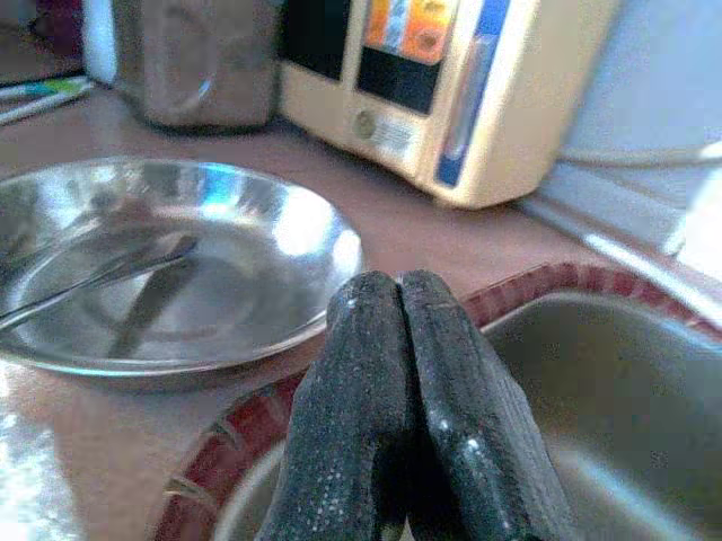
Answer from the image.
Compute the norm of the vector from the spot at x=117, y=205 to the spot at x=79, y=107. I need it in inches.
8.3

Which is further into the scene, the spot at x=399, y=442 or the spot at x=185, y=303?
spot at x=185, y=303

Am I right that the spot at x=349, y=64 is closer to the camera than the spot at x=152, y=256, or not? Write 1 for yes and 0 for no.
0

